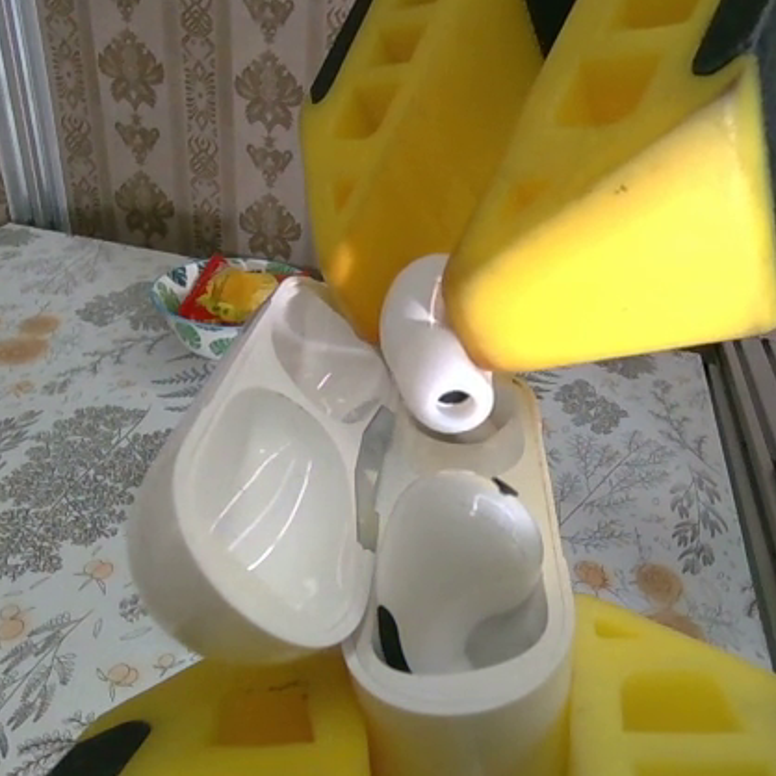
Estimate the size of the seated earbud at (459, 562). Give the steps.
Actual size ≈ 1.7 cm
Opposite edges: (459, 472), (459, 671)
Size in the image = 671 - 472 = 199 px
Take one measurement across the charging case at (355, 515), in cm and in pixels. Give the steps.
Actual size ≈ 4.2 cm
Opposite edges: (200, 394), (569, 682)
Size in the image = √((569 - 200)² + (682 - 394)²) = 468 px
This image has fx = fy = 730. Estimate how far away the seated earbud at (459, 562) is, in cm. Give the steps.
Depth = focal length · actual size / size in the image = 730 · 1.7 / 199 = 6.2 cm
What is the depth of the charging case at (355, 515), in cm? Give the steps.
Depth = focal length · actual size / size in the image = 730 · 4.2 / 468 = 6.6 cm
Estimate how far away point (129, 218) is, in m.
0.779
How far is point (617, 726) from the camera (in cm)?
6.1
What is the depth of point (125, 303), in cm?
62.1
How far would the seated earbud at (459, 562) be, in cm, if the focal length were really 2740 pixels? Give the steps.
Depth = focal length · actual size / size in the image = 2740 · 1.7 / 199 = 23.4 cm
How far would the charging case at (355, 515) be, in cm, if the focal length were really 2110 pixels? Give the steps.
Depth = focal length · actual size / size in the image = 2110 · 4.2 / 468 = 18.9 cm
